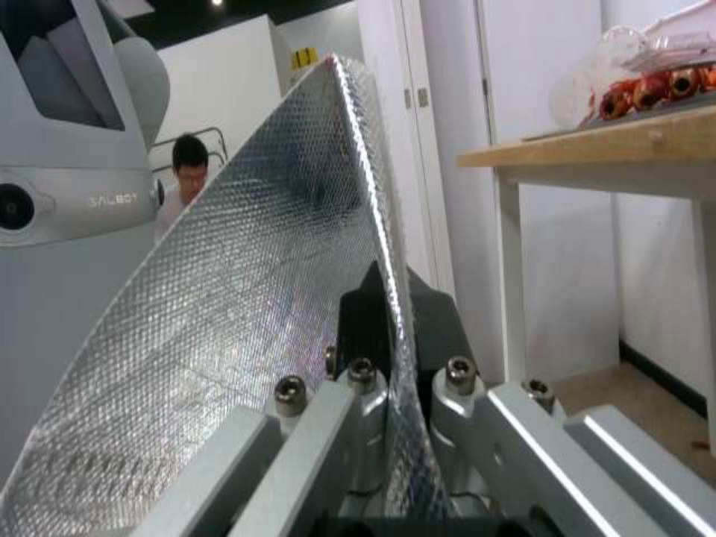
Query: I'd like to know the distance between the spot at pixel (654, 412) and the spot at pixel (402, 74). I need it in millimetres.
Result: 1101
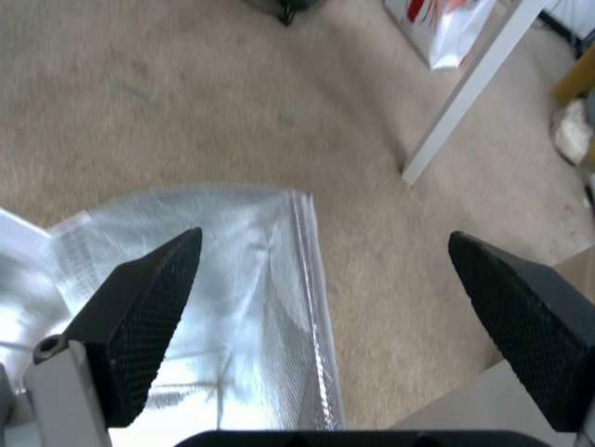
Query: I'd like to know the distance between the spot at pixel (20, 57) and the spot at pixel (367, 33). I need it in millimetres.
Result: 813
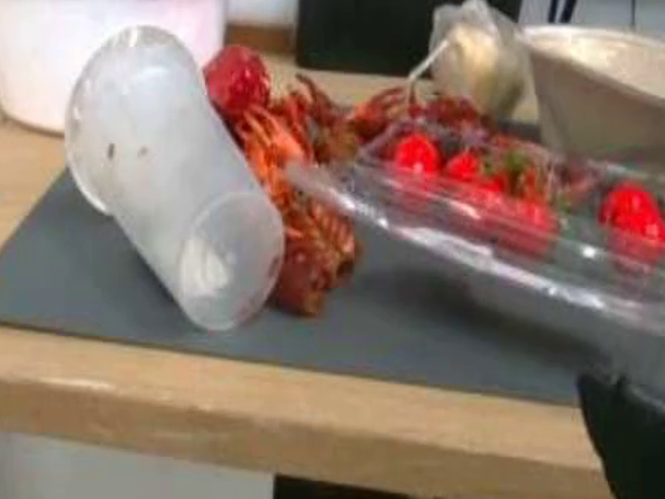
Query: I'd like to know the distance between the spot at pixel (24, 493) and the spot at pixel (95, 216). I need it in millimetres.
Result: 775
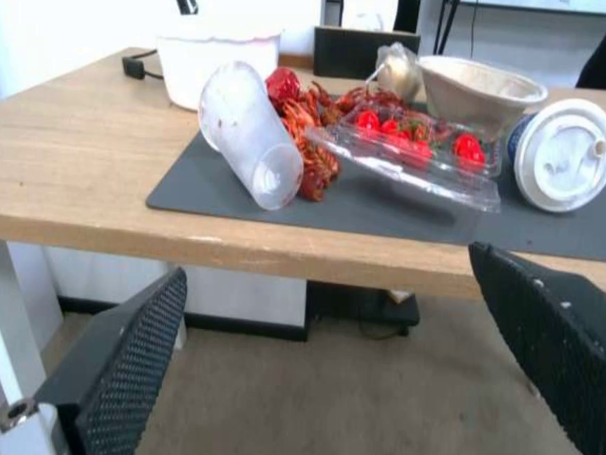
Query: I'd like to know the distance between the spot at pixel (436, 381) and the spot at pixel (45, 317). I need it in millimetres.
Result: 1308
